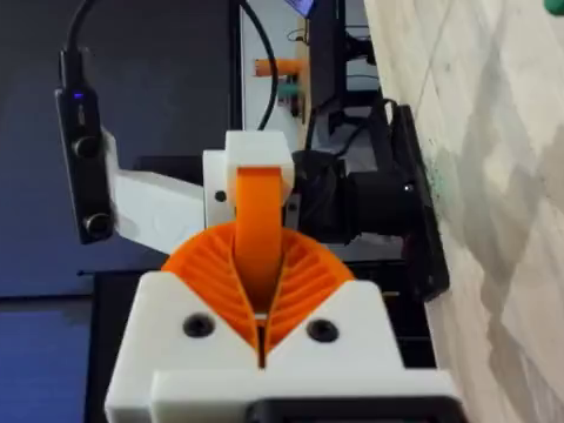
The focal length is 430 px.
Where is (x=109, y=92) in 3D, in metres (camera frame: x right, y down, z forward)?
(-0.989, -0.686, 2.392)

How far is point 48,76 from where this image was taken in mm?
2407

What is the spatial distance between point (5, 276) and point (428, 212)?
238.6 centimetres

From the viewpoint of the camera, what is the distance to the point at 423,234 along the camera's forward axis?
40.7 centimetres

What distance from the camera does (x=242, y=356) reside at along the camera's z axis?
97 mm

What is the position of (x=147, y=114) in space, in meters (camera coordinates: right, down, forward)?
(-0.758, -0.546, 2.362)

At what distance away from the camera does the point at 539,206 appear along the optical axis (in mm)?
262

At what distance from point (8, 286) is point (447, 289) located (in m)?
2.375

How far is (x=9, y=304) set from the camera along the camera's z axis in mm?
2116

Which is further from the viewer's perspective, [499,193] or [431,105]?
[431,105]

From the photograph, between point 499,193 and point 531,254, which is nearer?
point 531,254

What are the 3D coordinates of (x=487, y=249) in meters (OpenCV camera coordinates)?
(0.148, 0.028, 0.323)

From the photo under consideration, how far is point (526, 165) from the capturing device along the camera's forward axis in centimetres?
27.0

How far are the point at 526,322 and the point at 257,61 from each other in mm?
2131

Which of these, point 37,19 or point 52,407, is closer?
point 52,407

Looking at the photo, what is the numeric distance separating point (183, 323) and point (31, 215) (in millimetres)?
2513

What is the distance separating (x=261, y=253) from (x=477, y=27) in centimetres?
27.0

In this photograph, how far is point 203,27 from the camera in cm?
247.6

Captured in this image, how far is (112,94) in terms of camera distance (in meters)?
2.388

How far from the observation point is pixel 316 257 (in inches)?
5.56

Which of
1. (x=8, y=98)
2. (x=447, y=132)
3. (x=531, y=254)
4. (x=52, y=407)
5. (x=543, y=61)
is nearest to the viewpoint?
(x=543, y=61)

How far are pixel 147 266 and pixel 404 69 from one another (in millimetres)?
1957

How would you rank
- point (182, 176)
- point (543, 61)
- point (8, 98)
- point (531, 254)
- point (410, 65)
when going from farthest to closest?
point (8, 98) > point (410, 65) > point (182, 176) > point (531, 254) > point (543, 61)
